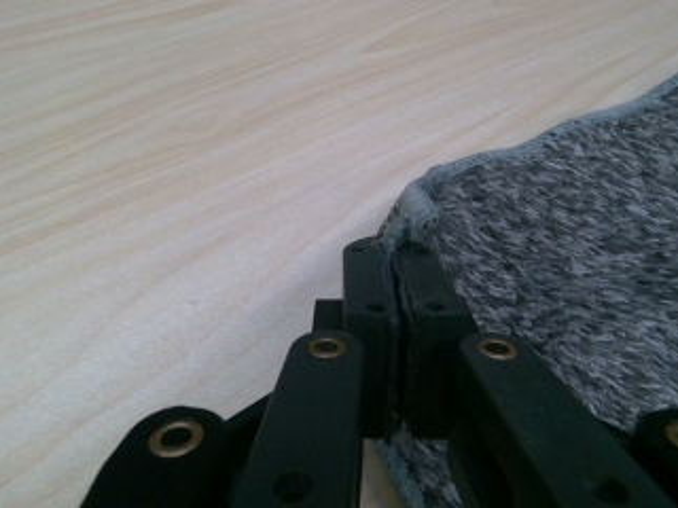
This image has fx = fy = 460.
How far apart, point to point, are the surface at [164, 43] and the cloth @ [638, 231]? 189 millimetres
Any idea how far the surface at [397, 490] is from the surface at [34, 422]? 91 millimetres
The surface at [397, 490] or the cloth @ [638, 231], which one's closer? the surface at [397, 490]
How far from the camera would you say the surface at [34, 422] is? 114 millimetres
How far does the camera sit from the surface at [166, 53]? 184 millimetres
which is nearer, the surface at [104, 432] or the surface at [399, 379] the surface at [399, 379]
camera to the surface at [602, 231] distance pls 142 millimetres
how far is the surface at [602, 231] from the surface at [166, 53] in real life 173 millimetres
